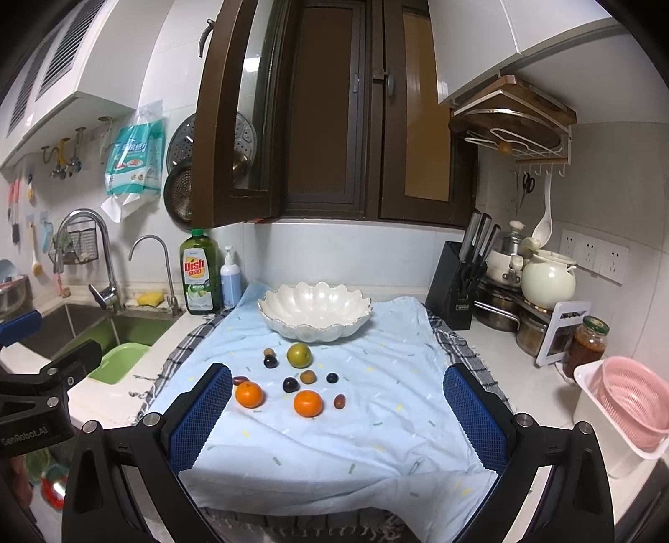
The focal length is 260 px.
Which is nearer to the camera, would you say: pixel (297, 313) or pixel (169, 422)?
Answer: pixel (169, 422)
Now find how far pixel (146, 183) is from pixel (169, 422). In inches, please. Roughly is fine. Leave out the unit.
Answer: 33
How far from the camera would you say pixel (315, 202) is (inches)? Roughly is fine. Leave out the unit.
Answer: 33
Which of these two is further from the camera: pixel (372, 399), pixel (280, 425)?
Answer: pixel (372, 399)
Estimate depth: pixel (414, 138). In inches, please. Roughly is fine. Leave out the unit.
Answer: 28
